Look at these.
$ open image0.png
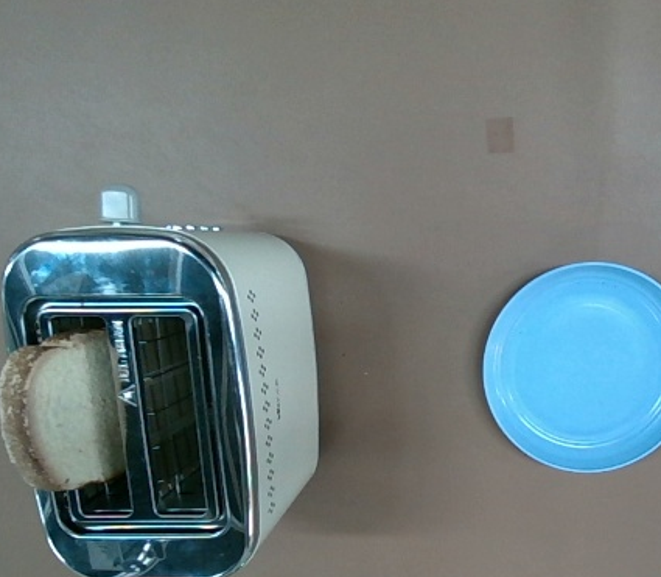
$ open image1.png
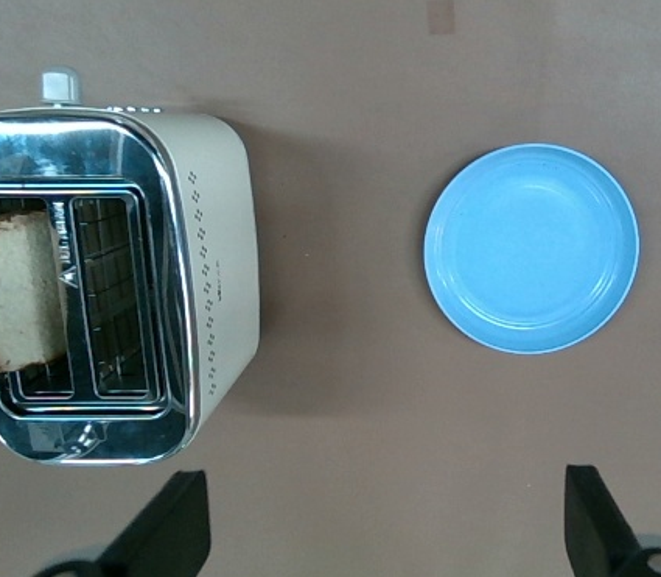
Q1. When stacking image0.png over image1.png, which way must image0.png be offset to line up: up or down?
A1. Up.

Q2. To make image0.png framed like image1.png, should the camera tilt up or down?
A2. Down.

